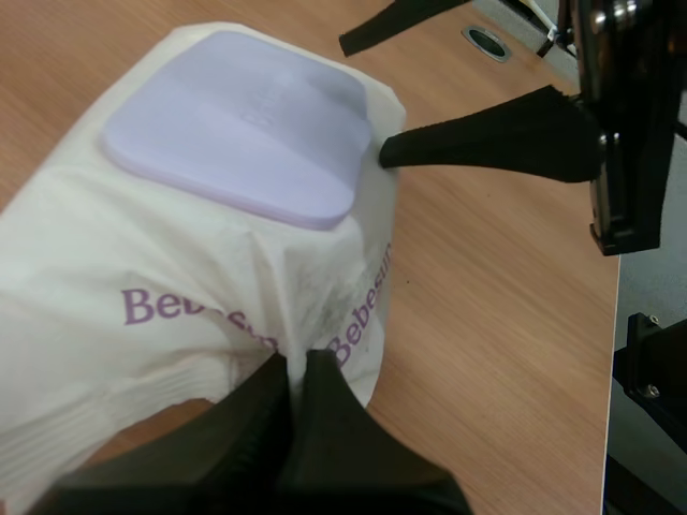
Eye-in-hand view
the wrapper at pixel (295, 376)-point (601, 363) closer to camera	the wrapper at pixel (295, 376)
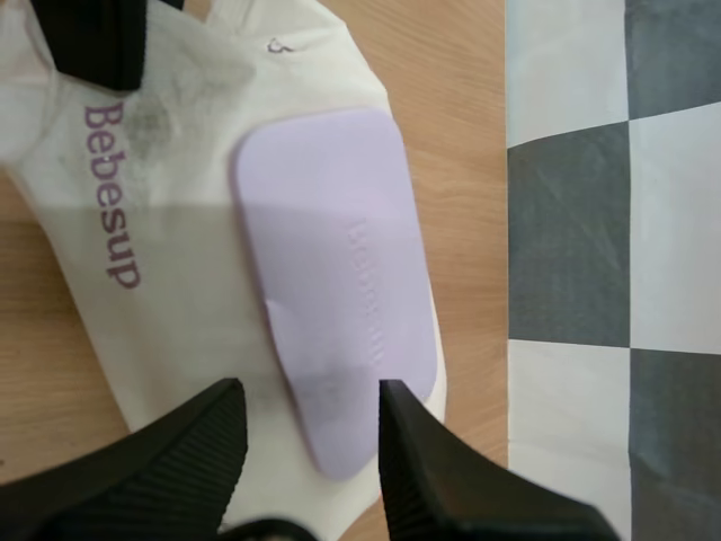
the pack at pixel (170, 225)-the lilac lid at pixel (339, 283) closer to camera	the pack
